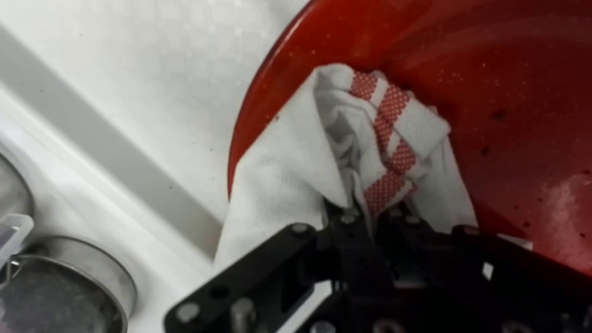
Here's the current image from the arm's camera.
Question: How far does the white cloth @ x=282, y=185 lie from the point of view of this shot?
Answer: approx. 14.7 cm

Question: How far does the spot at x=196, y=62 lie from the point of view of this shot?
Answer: approx. 16.3 cm

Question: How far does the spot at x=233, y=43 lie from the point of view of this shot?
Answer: approx. 15.6 cm

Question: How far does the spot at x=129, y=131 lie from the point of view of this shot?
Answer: approx. 18.6 cm

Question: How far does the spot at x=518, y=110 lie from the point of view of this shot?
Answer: approx. 15.5 cm

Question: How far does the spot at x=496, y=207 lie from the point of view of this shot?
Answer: approx. 18.2 cm

